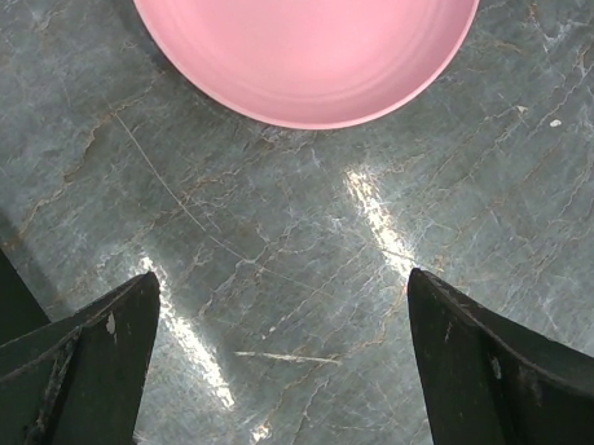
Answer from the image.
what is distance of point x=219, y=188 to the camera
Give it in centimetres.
29.8cm.

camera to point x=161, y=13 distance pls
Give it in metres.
0.265m.

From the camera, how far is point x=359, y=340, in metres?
0.326m.

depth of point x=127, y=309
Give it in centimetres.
12.0cm.

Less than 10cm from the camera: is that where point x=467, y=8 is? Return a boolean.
False

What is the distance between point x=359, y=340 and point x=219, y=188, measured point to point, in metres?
0.131m.

